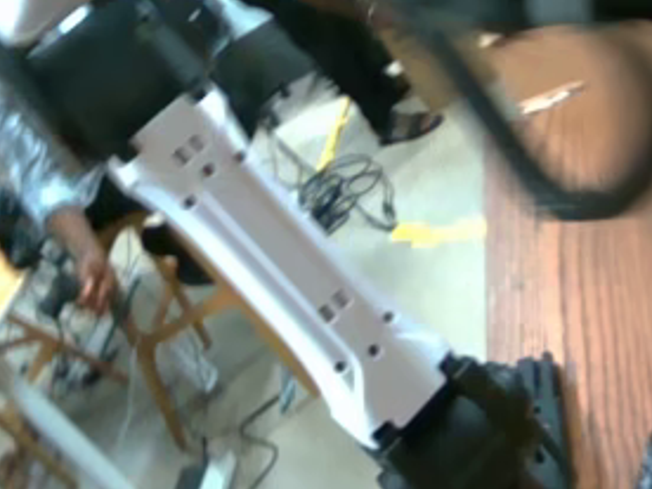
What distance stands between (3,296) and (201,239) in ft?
4.415

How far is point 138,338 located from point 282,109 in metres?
2.039

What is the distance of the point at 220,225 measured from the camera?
0.369 metres

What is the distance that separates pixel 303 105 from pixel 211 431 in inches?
82.06

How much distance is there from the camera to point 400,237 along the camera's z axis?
247.4 cm

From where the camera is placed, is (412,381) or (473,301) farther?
(473,301)

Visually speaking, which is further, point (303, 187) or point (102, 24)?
point (303, 187)

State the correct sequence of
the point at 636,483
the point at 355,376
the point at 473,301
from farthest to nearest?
the point at 473,301 > the point at 636,483 > the point at 355,376

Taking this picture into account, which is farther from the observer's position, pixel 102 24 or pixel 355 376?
pixel 355 376

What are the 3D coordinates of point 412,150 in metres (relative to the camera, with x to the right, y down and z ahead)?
(0.318, -0.358, 2.889)

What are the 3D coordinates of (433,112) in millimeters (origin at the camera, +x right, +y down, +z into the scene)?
(406, -510, 2941)

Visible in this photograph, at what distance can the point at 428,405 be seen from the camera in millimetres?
398

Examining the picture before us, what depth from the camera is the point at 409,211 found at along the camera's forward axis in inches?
101.32

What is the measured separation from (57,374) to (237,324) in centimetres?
82.5

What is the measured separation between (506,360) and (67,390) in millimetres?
2535

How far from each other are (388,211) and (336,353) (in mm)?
2277

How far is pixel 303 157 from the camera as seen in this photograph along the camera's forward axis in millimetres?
3386

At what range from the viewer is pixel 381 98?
3059 millimetres

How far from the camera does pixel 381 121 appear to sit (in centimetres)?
308.2

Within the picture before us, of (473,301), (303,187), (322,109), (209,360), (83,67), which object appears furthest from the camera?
(322,109)

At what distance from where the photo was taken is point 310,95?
3953 millimetres

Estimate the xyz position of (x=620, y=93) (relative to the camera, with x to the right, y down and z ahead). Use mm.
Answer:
(311, -162, 826)

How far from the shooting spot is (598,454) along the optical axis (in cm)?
52.6
